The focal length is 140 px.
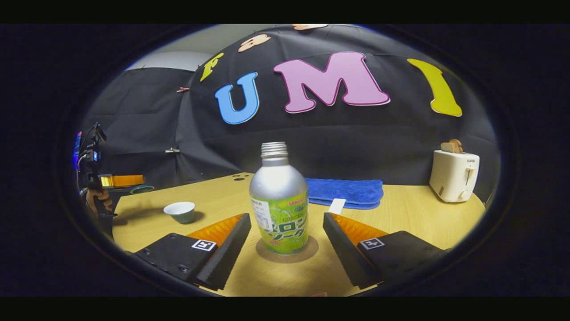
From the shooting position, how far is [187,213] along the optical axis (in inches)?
8.72

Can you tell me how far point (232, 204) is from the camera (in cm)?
35.8

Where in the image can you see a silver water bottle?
(279, 209)

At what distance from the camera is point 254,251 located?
17.3 centimetres

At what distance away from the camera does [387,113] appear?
0.284 m

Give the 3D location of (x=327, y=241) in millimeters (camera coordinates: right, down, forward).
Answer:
(69, 132, 183)

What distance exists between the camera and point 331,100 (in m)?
0.363

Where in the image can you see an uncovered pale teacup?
[180, 210]

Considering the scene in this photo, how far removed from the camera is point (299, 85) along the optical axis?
15.02 inches

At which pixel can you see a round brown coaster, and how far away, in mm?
(307,254), 159 mm

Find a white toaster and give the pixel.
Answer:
[454,176]

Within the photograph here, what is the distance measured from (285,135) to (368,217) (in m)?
0.435

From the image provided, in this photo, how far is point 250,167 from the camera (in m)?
0.748

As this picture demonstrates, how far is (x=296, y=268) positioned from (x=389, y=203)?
0.944 ft

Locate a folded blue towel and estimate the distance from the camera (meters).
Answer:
(345,191), 0.324 meters

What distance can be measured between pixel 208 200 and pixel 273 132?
39.1 centimetres

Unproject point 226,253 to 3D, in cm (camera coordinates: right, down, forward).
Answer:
(-4.0, 6.4, 6.7)

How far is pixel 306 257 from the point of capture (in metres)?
0.152

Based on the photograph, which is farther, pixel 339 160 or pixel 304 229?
pixel 339 160

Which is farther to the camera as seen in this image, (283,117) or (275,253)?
(283,117)

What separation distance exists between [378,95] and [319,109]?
0.747ft

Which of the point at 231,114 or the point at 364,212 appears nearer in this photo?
the point at 364,212
